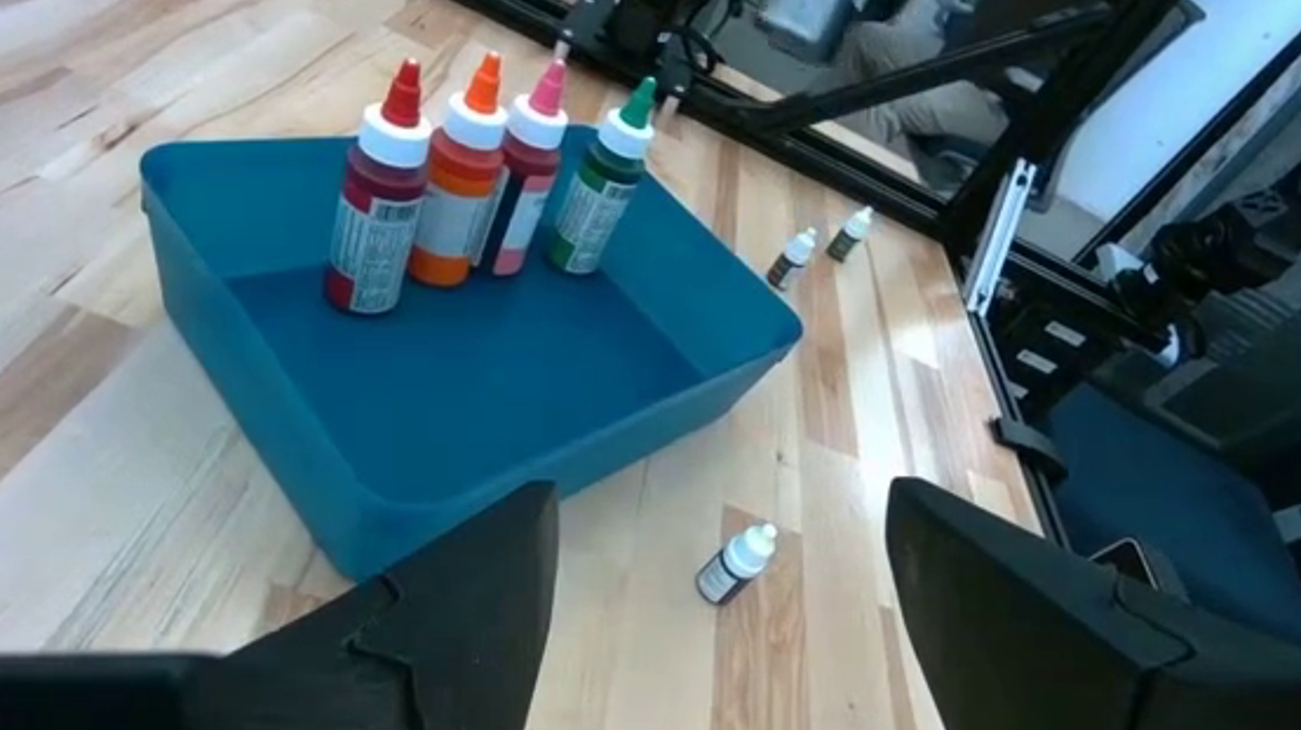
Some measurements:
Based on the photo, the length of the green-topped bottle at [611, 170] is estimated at 118 millimeters.
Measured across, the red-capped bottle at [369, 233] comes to 33 millimeters.
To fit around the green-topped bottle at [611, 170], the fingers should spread 31 millimeters.
